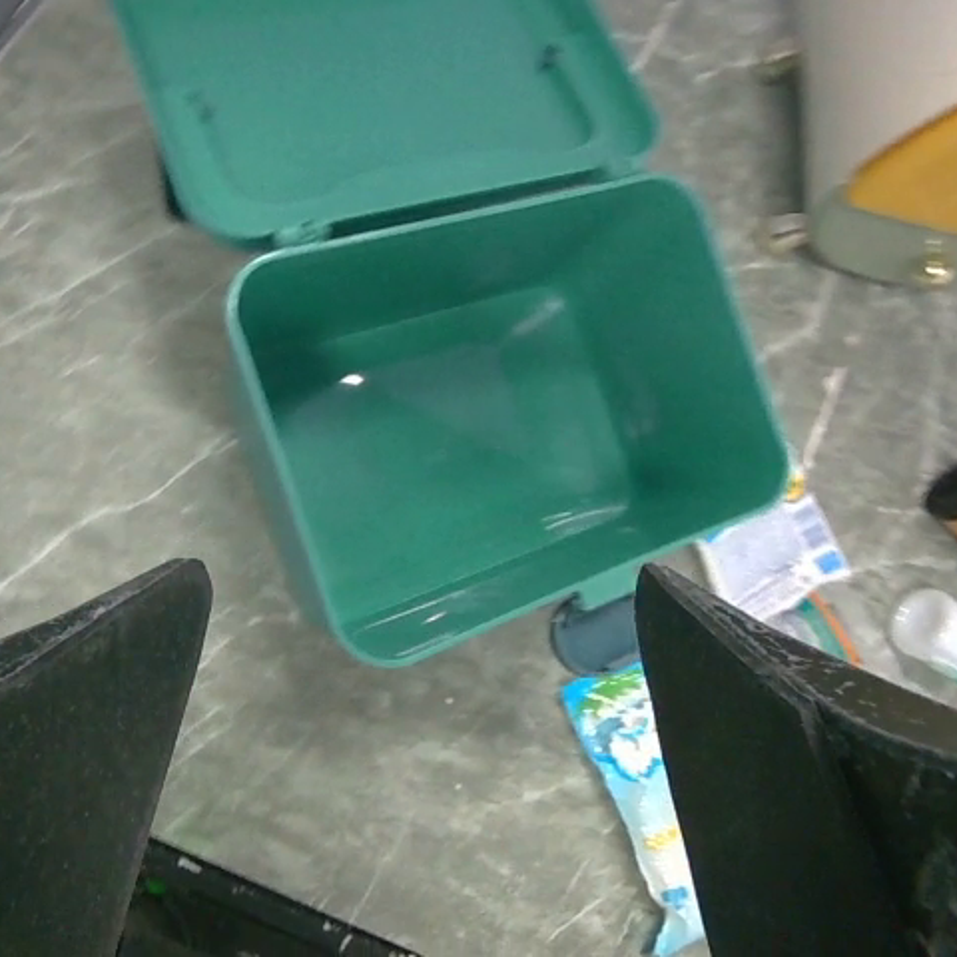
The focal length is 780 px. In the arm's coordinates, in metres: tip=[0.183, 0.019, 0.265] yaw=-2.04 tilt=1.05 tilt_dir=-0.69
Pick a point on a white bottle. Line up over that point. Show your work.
White bottle: pixel (938, 633)
Spot straight below the gripper: (328, 587)
Gap right in the image ≈ 0.389 m
Gap up in the image ≈ -0.027 m
Image right, in the arm's axes = (cos(yaw), sin(yaw)) = (cos(-2.04), sin(-2.04)) = (-0.452, -0.892)
Image up, in the arm's axes = (-sin(yaw), cos(yaw)) = (0.892, -0.452)
Move = gap right · image right + gap up · image up = 0.389 · (-0.452, -0.892) + (-0.027) · (0.892, -0.452) = (-0.200, -0.335) m
Target = tip + move = (0.183, 0.019) + (-0.200, -0.335) = (-0.017, -0.316) m
Distance to move = √((-0.200)² + (-0.335)²) = 0.390 m
Lined up before the move (within 0.02 m)? 0.390 ≥ 0.02, so no
